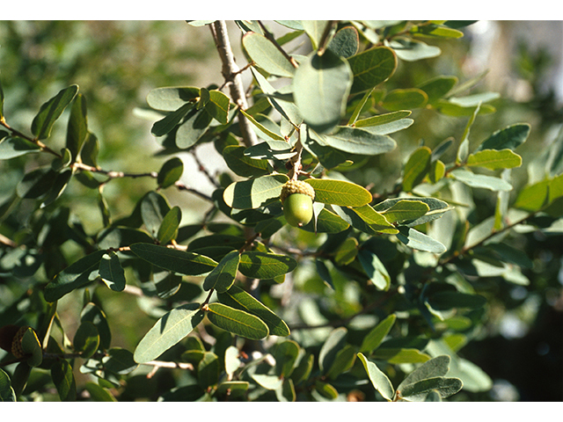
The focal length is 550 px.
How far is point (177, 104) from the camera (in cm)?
23.4
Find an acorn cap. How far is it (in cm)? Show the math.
Pixel: (296, 189)
Endpoints: (281, 190), (314, 189)
Size in pixels = √((314 - 281)² + (190 - 189)²) = 33 px
Real size ≈ 1.2 cm
Distance = focal length · real size / size in pixels = 550 · 1.2 / 33 = 20.0 cm
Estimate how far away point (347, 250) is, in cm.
26.1
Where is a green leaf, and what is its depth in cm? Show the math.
Pixel: (174, 259)
Endpoints: (130, 247), (213, 268)
Size in pixels = √((213 - 130)² + (268 - 247)²) = 86 px
Real size ≈ 3.4 cm
Distance = focal length · real size / size in pixels = 550 · 3.4 / 86 = 21.7 cm
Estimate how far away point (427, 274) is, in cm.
29.4
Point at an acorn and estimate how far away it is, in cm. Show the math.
Pixel: (297, 202)
Endpoints: (296, 180), (299, 226)
Size in pixels = √((299 - 296)² + (226 - 180)²) = 46 px
Real size ≈ 1.6 cm
Distance = focal length · real size / size in pixels = 550 · 1.6 / 46 = 19.1 cm
